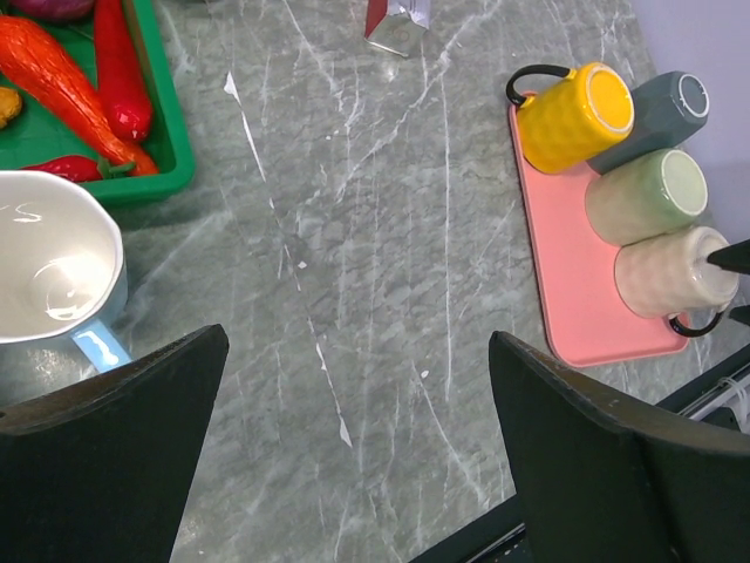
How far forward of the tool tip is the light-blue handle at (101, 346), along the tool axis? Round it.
about 4 centimeters
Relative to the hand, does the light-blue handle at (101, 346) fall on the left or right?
left
